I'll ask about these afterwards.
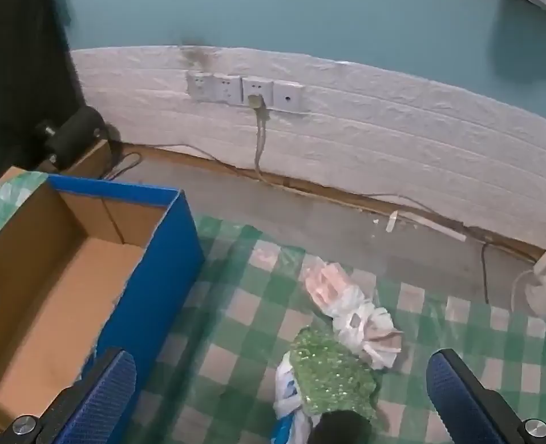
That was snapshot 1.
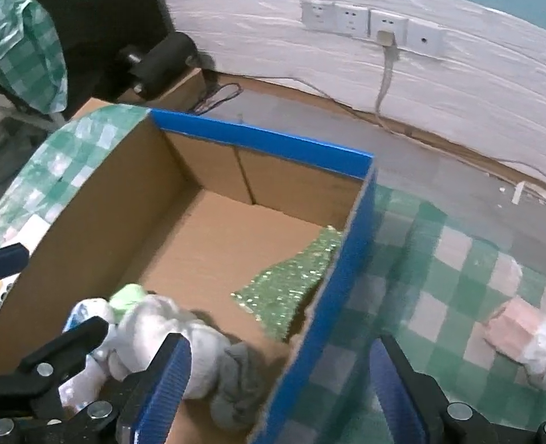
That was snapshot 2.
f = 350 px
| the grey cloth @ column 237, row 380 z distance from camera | 0.227 m. |
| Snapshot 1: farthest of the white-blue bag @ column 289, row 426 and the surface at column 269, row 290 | The surface at column 269, row 290. |
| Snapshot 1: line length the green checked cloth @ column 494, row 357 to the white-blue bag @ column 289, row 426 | 0.249 m. |
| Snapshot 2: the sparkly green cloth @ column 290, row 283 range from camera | 0.272 m. |
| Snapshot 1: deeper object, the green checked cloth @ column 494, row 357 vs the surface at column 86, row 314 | The surface at column 86, row 314. |
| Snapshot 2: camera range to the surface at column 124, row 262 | 0.347 m. |
